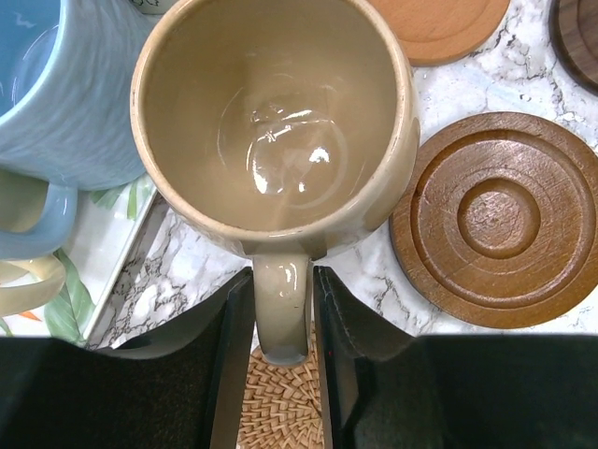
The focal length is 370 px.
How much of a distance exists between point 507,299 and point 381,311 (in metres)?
0.06

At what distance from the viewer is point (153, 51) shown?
11.3cm

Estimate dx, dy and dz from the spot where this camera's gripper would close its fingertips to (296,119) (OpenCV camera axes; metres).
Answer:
(0.005, -0.064, 0.002)

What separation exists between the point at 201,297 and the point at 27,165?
0.338 feet

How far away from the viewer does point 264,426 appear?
0.638ft

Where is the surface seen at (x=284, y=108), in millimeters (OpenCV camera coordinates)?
(-7, -49, 149)

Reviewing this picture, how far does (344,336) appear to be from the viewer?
0.261 feet

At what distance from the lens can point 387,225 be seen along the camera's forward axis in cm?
19.7

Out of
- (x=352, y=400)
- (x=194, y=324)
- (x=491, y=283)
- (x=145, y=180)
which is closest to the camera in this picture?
(x=352, y=400)

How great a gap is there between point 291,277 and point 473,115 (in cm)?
13.6

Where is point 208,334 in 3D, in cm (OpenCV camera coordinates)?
(-2.1, 2.4, 8.2)

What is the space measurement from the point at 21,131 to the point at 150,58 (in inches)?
2.26

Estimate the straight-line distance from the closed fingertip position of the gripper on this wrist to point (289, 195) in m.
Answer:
0.03

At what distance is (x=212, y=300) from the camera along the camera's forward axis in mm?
105

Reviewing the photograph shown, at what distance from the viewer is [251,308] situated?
0.460 feet

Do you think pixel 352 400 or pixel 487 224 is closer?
pixel 352 400

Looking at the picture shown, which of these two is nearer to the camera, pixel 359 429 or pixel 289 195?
pixel 359 429

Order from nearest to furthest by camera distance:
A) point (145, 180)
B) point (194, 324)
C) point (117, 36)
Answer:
point (194, 324) → point (117, 36) → point (145, 180)

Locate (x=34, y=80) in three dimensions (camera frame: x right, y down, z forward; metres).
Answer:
(-0.150, -0.083, 0.202)

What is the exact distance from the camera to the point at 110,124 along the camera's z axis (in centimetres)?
15.6

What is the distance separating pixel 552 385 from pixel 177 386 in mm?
53

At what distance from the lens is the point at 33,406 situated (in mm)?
33

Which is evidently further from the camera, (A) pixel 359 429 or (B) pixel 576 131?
(B) pixel 576 131

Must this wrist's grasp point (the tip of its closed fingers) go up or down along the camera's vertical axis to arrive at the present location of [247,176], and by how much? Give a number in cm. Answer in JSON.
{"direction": "up", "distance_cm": 4.1}

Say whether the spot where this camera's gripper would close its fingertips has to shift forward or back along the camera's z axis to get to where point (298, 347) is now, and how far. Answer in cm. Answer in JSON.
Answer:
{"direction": "back", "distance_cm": 2.8}

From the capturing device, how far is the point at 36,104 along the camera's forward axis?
0.12 metres

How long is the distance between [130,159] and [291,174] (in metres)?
0.09
